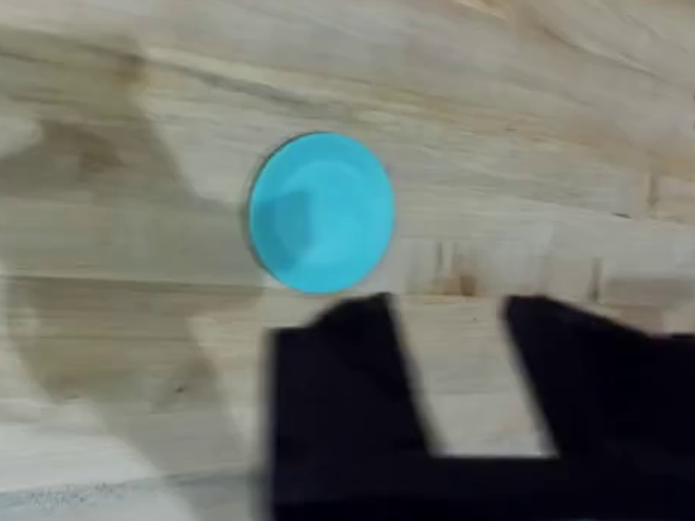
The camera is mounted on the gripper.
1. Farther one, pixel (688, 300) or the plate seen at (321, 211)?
Looks like pixel (688, 300).
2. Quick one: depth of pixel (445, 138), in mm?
Close to 440 mm.
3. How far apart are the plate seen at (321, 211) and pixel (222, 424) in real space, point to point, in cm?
About 17.0 cm.
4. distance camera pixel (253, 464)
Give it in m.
The depth is 0.409 m.
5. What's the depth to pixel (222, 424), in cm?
The camera is 39.1 cm from pixel (222, 424).
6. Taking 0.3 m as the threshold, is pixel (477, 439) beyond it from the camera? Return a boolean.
true
